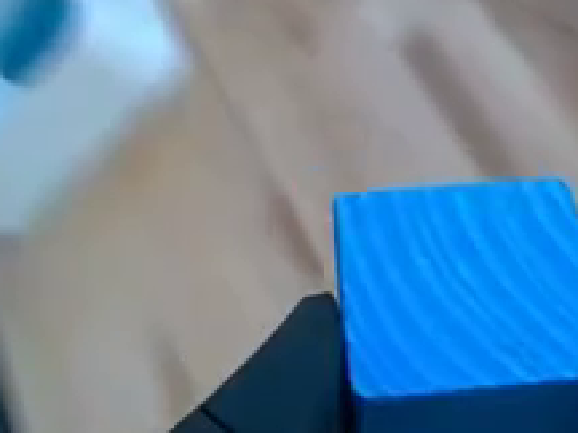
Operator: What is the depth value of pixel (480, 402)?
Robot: ~8.8 centimeters
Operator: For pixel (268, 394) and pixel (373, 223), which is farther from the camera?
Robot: Pixel (373, 223)
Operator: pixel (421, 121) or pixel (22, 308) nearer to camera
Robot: Pixel (421, 121)
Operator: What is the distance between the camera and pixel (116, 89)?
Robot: ~48.8 centimeters
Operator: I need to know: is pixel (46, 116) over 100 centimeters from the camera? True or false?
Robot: False
